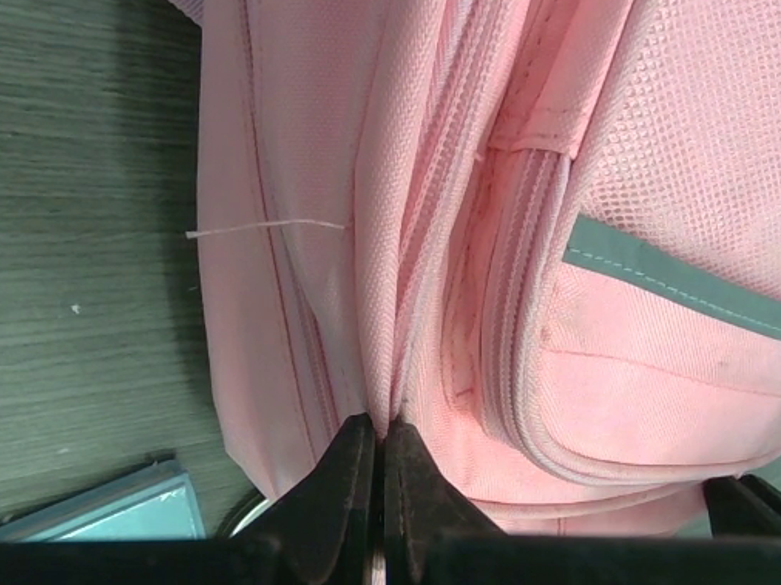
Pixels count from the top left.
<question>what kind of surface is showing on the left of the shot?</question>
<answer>It's a dark grey-green surface with a wood-grain look.</answer>
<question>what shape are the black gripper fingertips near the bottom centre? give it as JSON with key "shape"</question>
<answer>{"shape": "tapered, narrowing toward the tips"}</answer>
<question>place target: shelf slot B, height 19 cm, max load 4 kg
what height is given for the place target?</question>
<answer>The height given for shelf slot B is 19 cm.</answer>
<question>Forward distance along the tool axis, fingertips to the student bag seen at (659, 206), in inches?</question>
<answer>1.7</answer>
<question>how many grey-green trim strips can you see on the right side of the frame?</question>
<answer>There is one grey-green strip in view there.</answer>
